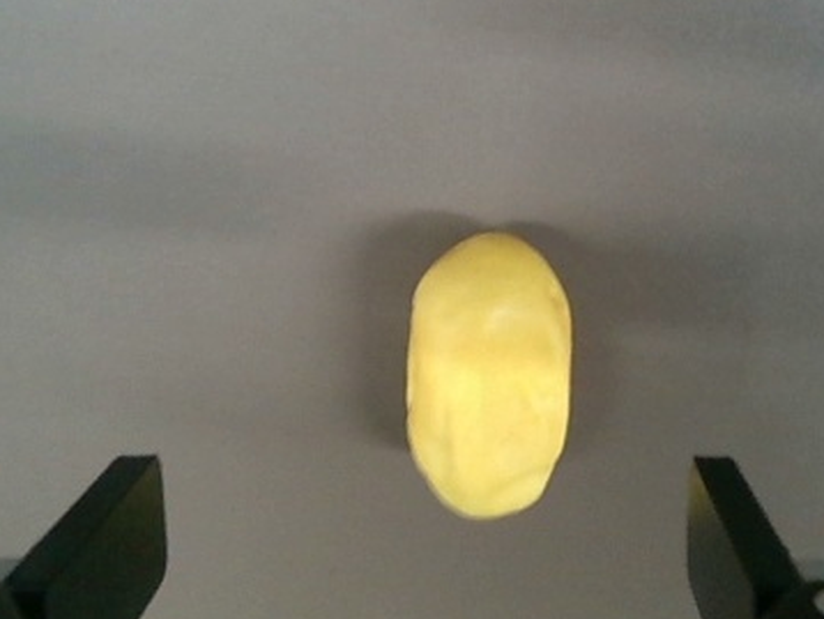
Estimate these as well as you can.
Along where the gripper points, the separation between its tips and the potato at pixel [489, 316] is 4 inches.
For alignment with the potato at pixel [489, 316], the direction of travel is right.
